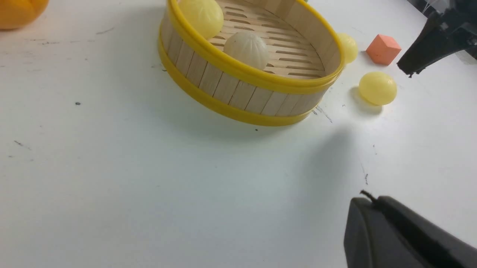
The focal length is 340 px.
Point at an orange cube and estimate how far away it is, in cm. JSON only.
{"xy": [383, 50], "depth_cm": 57.1}
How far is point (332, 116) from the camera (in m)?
0.45
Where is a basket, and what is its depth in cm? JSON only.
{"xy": [270, 97], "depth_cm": 35.0}
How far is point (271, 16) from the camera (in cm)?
49.3
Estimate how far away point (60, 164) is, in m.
0.27
